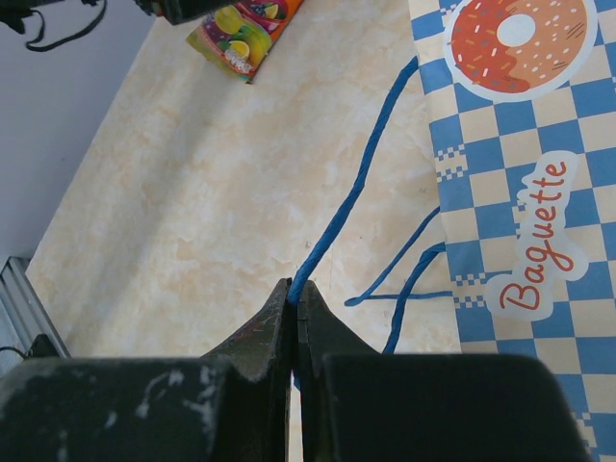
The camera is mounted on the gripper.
Prompt: Find the real distance, not the image one, between the paper bag at <525, 202> and pixel <372, 218>. (Unit: inches) A rough figure will do.
Response: 8 in

Prompt: Is pixel <408, 311> farther from the camera than pixel <604, 280>, or is it the other way around?
Response: Pixel <408, 311>

Prompt: For pixel <372, 218> and the paper bag at <525, 202>, how much farther from the camera is the first? (Unit: inches) A rough figure will do.
Response: 8 in

Prompt: How far back from the lens is pixel <271, 237>? (Unit: inches) A rough figure will do.
Response: 16 in

Prompt: Report the point-to-point distance between pixel <134, 213> and pixel <604, 280>. (Unit: inches) A rough figure will do.
Response: 21 in

Prompt: am i right that pixel <134, 213> is further from camera than pixel <365, 41>
True or false?
Response: True

Prompt: Could you check if pixel <578, 264> is closer to the camera than 3 in? True or false?
Response: False

